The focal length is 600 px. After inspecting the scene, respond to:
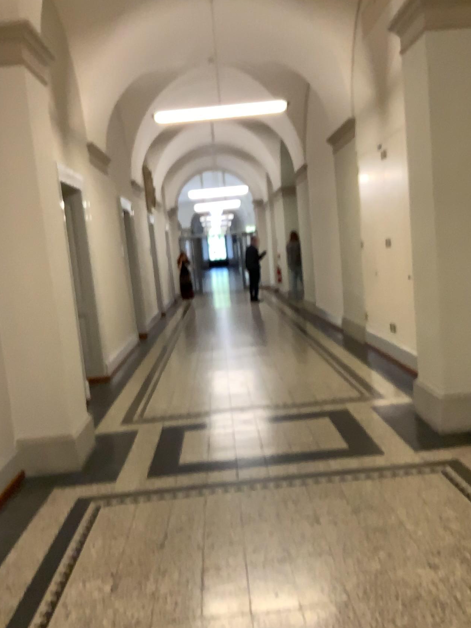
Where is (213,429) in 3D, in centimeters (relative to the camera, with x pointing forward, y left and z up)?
(476, 17, -92)

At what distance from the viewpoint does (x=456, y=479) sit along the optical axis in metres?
3.49

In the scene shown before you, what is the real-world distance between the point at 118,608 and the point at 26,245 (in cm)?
251

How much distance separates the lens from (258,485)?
3.67 m

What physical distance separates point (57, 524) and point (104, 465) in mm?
935

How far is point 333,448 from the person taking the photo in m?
4.21

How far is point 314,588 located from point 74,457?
236 centimetres

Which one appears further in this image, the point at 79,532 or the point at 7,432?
the point at 7,432

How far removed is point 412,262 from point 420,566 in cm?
258

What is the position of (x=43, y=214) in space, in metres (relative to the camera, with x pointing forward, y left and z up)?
(4.11, 1.30, 0.67)

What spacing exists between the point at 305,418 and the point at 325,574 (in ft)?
7.58

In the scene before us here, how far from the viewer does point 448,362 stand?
14.3 feet

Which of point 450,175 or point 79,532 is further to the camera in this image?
point 450,175

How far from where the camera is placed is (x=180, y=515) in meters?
3.34

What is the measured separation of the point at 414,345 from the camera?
4912 millimetres

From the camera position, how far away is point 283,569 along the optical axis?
268 cm

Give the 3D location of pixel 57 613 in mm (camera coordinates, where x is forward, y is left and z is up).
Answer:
(2487, 741, -1247)

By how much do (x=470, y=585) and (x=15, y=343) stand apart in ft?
10.3

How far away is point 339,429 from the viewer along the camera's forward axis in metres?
4.61

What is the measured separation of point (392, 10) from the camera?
4548 mm
